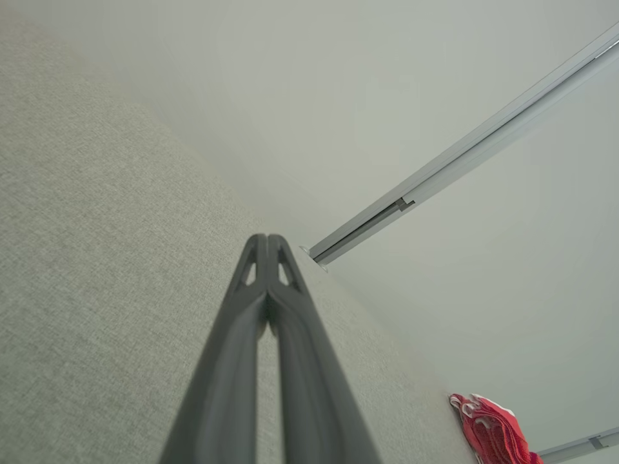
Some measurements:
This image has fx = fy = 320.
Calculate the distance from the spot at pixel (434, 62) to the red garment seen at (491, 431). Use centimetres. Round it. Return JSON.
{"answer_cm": 63}

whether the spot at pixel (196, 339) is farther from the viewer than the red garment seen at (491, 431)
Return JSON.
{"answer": false}

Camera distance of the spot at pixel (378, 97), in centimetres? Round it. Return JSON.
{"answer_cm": 64}

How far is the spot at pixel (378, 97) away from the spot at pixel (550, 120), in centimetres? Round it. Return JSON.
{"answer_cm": 33}

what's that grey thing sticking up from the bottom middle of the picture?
it looks like the closed jaws of the gripper.

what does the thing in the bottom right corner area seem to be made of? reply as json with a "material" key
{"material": "fabric"}

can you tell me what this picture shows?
a tilted view past a grey gripper of a plain speckled grey surface, pale walls with a metal-looking rail, and a bunched-up red cloth off to the right.

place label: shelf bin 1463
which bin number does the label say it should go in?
bin 1463

